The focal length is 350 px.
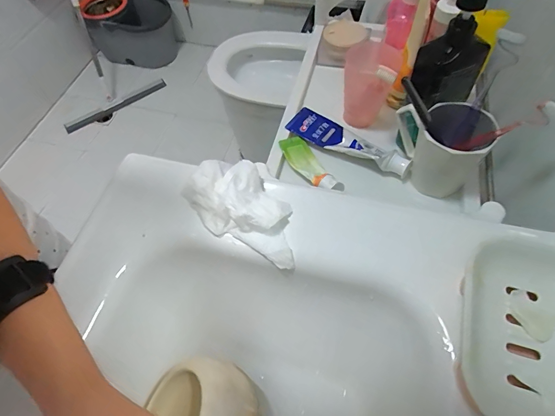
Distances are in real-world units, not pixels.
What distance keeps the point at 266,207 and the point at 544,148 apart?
34.4 centimetres

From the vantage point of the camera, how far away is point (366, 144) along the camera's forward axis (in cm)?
52.5

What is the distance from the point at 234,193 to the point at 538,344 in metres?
0.274

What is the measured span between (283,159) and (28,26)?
1.539 metres

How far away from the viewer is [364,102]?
55.2 centimetres

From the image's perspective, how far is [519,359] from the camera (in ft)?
0.860

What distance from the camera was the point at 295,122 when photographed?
563 mm

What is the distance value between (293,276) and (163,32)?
1704 millimetres

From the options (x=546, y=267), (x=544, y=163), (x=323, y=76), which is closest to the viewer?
(x=546, y=267)

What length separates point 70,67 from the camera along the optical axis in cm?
152.2

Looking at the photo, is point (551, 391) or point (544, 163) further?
point (544, 163)

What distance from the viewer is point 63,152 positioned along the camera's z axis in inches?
61.63

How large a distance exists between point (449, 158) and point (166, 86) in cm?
160.2

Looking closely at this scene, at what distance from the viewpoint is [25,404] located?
11.37 inches

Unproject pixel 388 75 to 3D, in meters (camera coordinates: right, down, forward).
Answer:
(0.140, -0.167, 0.446)

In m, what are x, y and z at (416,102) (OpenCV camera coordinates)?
(0.157, -0.120, 0.399)

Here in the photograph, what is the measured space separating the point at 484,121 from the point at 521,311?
26.2cm

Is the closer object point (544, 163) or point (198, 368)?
point (198, 368)

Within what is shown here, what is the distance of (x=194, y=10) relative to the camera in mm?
1650

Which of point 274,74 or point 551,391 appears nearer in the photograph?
point 551,391

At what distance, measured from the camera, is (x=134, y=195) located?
0.384m

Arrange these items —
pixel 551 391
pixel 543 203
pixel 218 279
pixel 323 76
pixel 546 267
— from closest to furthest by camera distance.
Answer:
pixel 551 391 < pixel 546 267 < pixel 218 279 < pixel 543 203 < pixel 323 76

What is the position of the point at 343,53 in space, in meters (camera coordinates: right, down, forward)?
(0.115, -0.268, 0.614)
